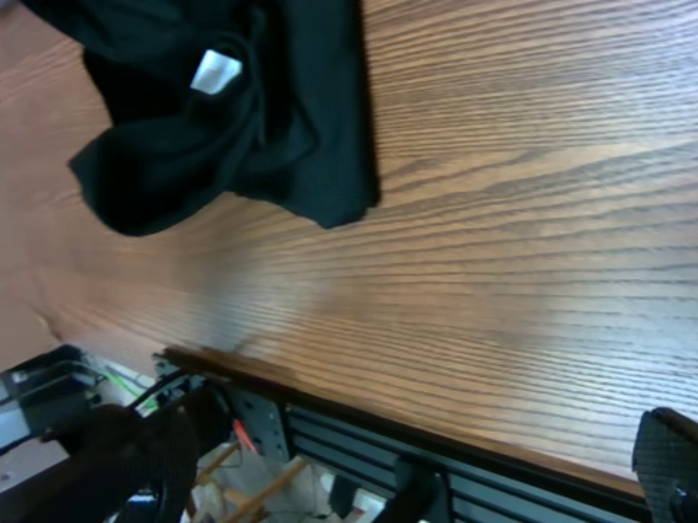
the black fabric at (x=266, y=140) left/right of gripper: left
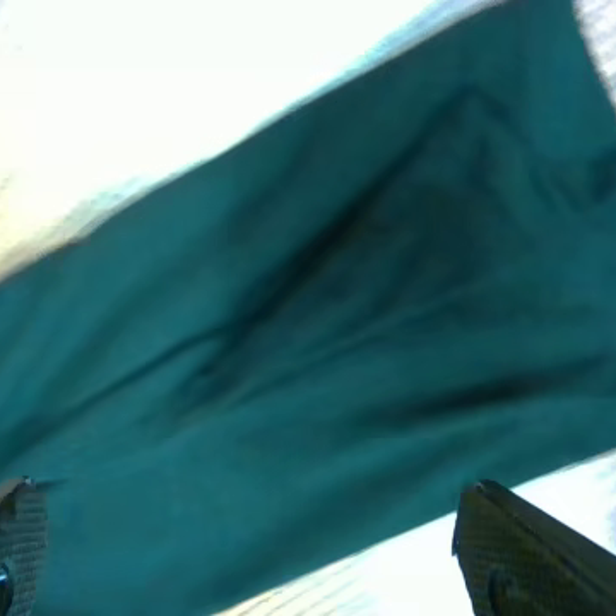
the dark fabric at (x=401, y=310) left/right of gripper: right
